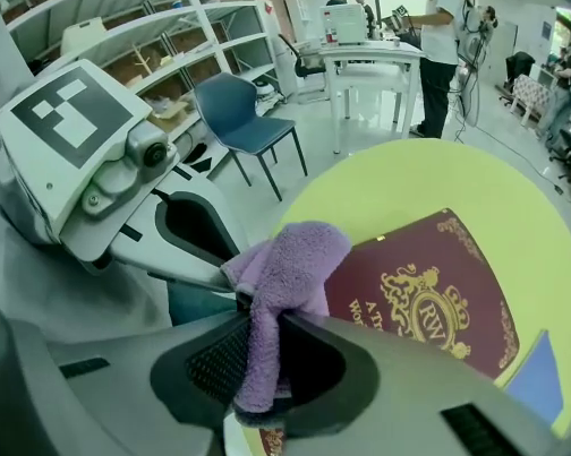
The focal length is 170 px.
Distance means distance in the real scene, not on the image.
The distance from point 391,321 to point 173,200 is 0.2 m.
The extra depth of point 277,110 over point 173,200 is 2.0 m.
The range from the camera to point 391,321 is 0.1 m.
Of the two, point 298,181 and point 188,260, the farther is point 298,181.
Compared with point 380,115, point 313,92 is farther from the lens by 0.6 m.
